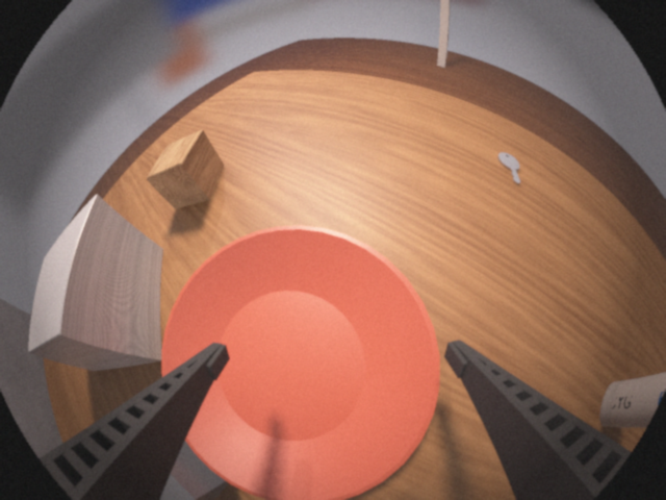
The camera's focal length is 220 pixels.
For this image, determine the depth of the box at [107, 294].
10.3 cm.
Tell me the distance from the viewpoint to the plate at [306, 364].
12.5 cm.
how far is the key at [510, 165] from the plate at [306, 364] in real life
26.9 cm.
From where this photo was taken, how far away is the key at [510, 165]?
17.7 cm.
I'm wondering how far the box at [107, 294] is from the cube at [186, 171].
13.0 cm.
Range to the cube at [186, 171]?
17.2 cm.
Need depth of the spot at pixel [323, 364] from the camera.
12.4 cm.
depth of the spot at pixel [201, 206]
21.1 cm.
